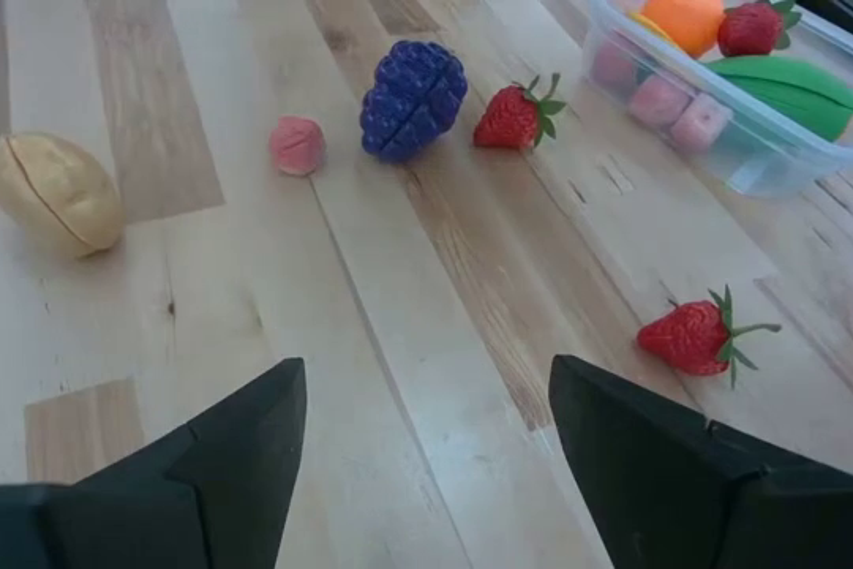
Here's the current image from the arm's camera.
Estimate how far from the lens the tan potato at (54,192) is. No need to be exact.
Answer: Roughly 20 centimeters
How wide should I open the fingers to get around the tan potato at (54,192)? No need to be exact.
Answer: Roughly 4 centimeters
